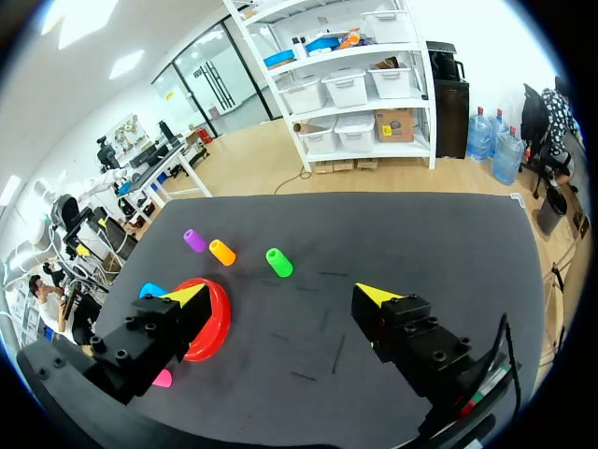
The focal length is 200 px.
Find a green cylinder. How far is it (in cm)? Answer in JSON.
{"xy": [277, 259], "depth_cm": 29.3}
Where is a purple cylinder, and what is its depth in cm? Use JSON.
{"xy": [192, 238], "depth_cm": 42.0}
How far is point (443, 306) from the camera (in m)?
0.184
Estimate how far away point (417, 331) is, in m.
0.058
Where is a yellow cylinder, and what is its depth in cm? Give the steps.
Location: (222, 253)
Endpoints: (211, 241), (233, 262)
Size in the image = √((233 − 211)² + (262 − 241)²) = 30 px
True size ≈ 6.0 cm
Depth = focal length × true size / size in the image = 200 × 6.0 / 30 = 40.0 cm
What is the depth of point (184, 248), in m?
0.490
